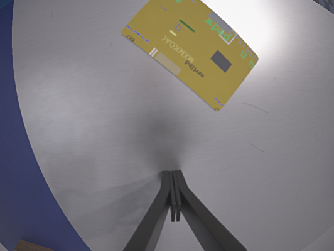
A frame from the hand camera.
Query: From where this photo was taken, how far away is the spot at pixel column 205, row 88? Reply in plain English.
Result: Depth: 4.1 in.
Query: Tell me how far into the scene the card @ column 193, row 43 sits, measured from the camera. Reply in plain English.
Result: Approximately 3.7 in.
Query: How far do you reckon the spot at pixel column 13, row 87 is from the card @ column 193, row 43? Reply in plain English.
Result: About 56.7 in.
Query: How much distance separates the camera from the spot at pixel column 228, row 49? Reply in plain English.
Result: Depth: 3.8 in.
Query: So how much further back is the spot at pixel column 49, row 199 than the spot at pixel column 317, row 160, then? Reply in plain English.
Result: The gap is 39.8 in.
